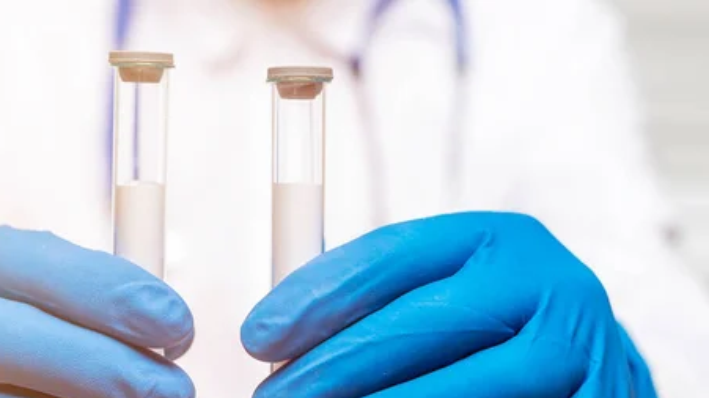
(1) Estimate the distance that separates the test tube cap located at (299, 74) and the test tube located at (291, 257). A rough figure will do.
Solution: 2 inches.
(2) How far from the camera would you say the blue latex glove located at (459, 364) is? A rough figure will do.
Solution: 18 inches.
